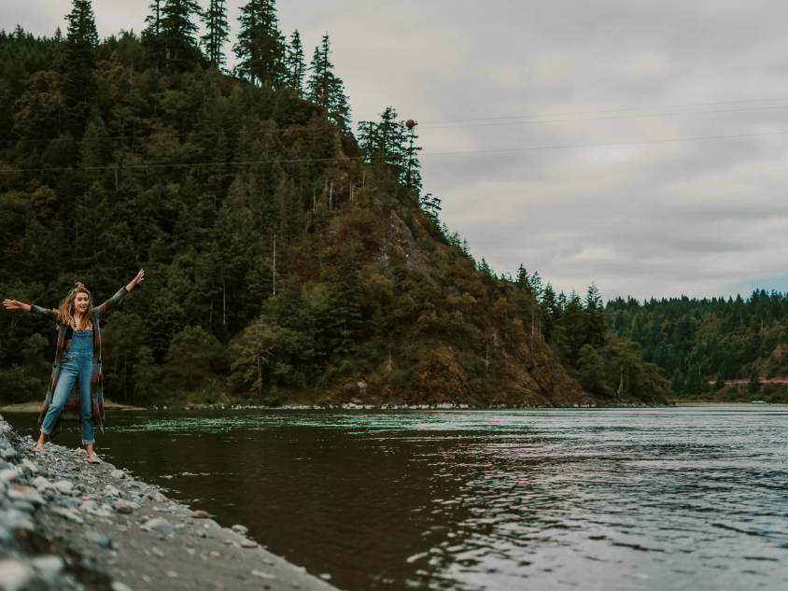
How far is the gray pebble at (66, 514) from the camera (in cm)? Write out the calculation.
Edge pixels: (52, 507), (83, 523)
Physical size: about 40.5 cm
Size in pixels = sqrt((83 - 52)^2 + (523 - 507)^2) = 35 px
Focal length: about 640 px
Distance = focal length * physical size / size in pixels = 640 * 40.5 / 35 = 740.6 cm
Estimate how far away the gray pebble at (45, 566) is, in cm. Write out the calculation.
Edge pixels: (31, 564), (63, 564)
Physical size: about 25.5 cm
Size in pixels = 63 - 31 = 32 px
Distance = focal length * physical size / size in pixels = 640 * 25.5 / 32 = 510.0 cm
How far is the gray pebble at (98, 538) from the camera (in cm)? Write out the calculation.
Edge pixels: (86, 532), (111, 545)
Physical size: about 30.7 cm
Size in pixels = sqrt((111 - 86)^2 + (545 - 532)^2) = 28 px
Distance = focal length * physical size / size in pixels = 640 * 30.7 / 28 = 701.7 cm
